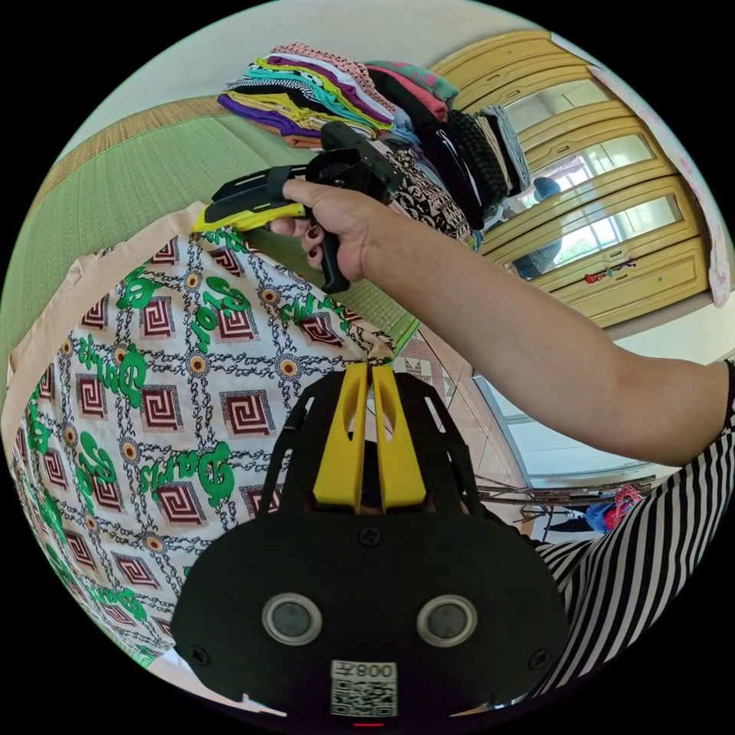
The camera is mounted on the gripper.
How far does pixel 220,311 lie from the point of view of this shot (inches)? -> Approx. 7.1 inches
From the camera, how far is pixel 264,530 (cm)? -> Approx. 4.6 centimeters
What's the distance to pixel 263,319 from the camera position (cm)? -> Approx. 20.2 centimeters
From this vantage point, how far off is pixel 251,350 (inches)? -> Approx. 7.6 inches
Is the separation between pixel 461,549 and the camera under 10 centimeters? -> Yes
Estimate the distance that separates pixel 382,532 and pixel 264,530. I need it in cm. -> Approx. 3.2 centimeters
